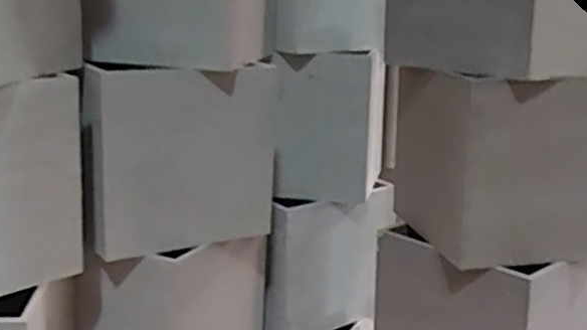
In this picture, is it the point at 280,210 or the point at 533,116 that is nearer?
the point at 533,116

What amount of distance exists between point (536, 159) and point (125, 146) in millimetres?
227

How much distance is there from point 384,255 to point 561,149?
0.132 m

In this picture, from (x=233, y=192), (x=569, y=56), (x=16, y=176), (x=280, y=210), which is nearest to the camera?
(x=16, y=176)

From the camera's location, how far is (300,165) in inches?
19.97

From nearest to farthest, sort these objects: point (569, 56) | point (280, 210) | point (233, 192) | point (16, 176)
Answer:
point (16, 176), point (569, 56), point (233, 192), point (280, 210)

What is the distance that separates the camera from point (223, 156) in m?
0.419

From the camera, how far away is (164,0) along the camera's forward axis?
40.5 cm

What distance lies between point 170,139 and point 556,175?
219 mm

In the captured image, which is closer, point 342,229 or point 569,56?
point 569,56

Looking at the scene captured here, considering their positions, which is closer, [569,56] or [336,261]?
[569,56]

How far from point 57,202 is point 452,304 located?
24.0 cm

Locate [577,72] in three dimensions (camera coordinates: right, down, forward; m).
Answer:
(0.152, -0.049, 0.381)

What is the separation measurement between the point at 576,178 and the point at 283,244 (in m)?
0.203

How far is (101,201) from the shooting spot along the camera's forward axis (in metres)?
0.392

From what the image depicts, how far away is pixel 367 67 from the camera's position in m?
0.493

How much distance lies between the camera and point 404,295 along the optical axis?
0.461 metres

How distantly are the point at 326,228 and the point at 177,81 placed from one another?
186 mm

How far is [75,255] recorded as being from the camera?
37.5 centimetres

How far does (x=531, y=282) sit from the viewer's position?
39.3cm

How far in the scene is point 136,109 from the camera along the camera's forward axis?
37.8 cm

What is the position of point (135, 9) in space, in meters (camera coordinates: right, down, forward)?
(-0.091, -0.090, 0.403)

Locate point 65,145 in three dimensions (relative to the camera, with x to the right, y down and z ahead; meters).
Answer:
(-0.117, -0.010, 0.356)
